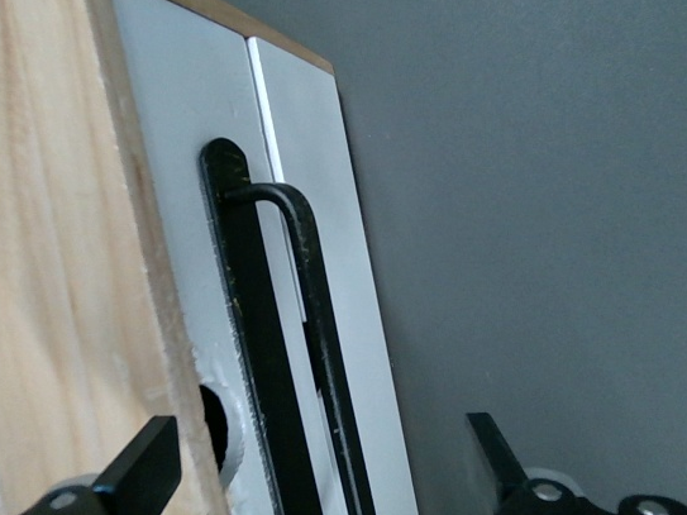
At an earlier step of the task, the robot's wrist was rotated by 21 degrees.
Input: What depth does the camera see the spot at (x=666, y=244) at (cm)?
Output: 28.5 centimeters
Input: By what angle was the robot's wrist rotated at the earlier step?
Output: 21 degrees
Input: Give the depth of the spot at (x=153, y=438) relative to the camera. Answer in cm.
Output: 13.4 centimeters
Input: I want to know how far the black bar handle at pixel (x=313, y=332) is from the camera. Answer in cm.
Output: 19.2 centimeters
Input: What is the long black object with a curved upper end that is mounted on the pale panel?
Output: A pull handle
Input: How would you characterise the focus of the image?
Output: Somewhat soft
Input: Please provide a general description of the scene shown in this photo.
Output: The photo shows a tilted, close-up view of a pale panelled surface fitted with a black handle, with light-coloured wood on the left. A plain grey surface fills the right side of the view. Dark gripper fingers are visible at the lower left and lower right.
